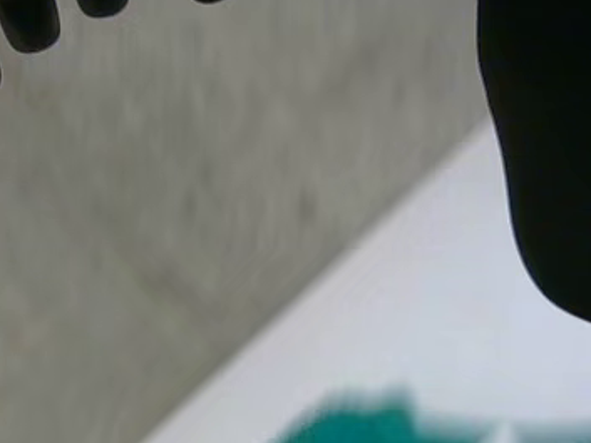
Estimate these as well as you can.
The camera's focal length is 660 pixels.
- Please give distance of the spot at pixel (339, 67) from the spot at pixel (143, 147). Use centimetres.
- The spot at pixel (339, 67) and the spot at pixel (143, 147) sit about 26.7cm from each other.
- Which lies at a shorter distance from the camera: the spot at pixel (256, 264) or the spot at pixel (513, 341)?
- Of the spot at pixel (256, 264) and the spot at pixel (513, 341), the lower depth value goes to the spot at pixel (513, 341).
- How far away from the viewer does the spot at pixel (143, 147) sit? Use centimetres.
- The range from the camera to the spot at pixel (143, 147) is 63.1cm.
